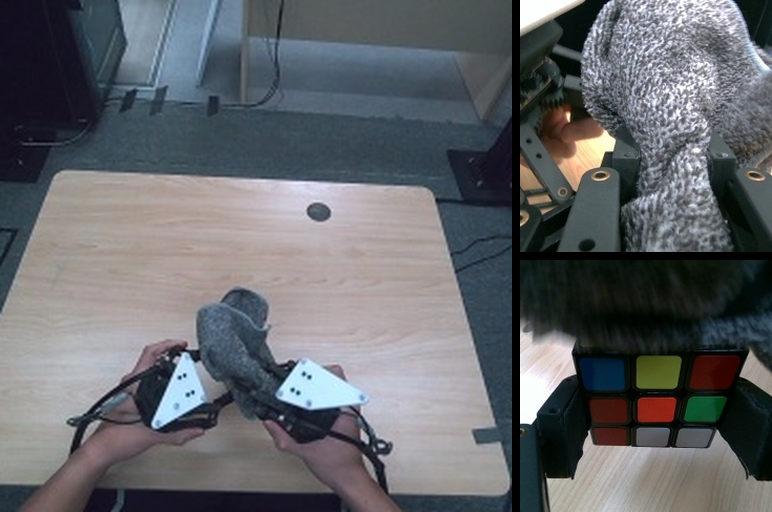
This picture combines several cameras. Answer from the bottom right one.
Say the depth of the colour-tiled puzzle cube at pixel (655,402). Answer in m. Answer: About 0.094 m
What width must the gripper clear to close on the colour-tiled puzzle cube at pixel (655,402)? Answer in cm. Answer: About 5.8 cm
